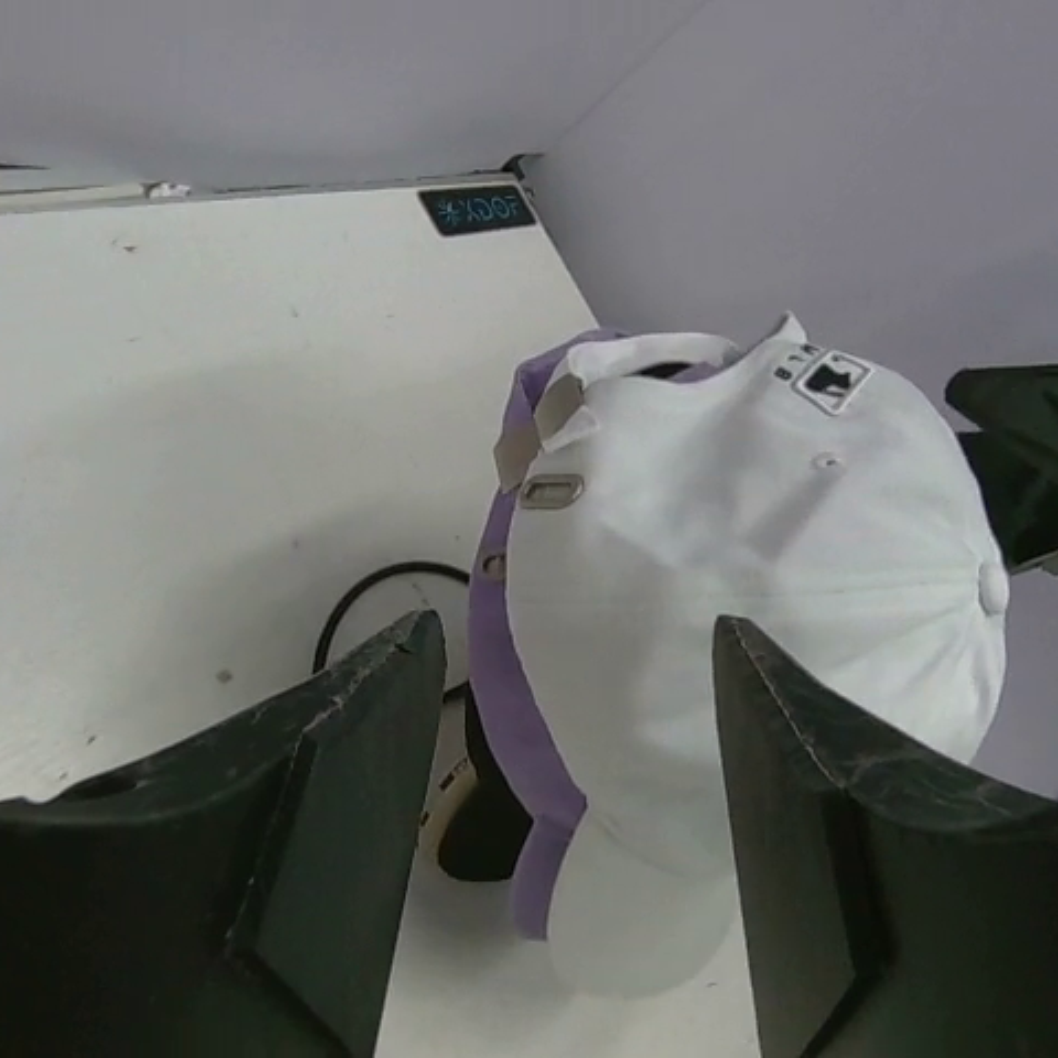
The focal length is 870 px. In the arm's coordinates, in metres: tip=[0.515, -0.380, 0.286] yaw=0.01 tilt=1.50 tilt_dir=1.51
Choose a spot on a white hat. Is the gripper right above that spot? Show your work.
White hat: at (787, 490)
Going straight down, the gripper lands at: (81, 871)
Gap right in the image: about 0.081 m
Gap up in the image: about 0.075 m
Image right, in the arm's axes = (cos(yaw), sin(yaw)) = (cos(0.01), sin(0.01)) = (1.000, 0.010)
Image up, in the arm's axes = (-sin(yaw), cos(yaw)) = (-0.010, 1.000)
Move = gap right * image right + gap up * image up = 0.081 * (1.000, 0.010) + 0.075 * (-0.010, 1.000) = (0.080, 0.076) m
New position = tip + move = (0.515, -0.380) + (0.080, 0.076) = (0.595, -0.304) m
Length of the move = sqrt(0.080^2 + 0.076^2) = 0.110 m
Lined up (within 0.02 m)? 0.110 >= 0.02, so no
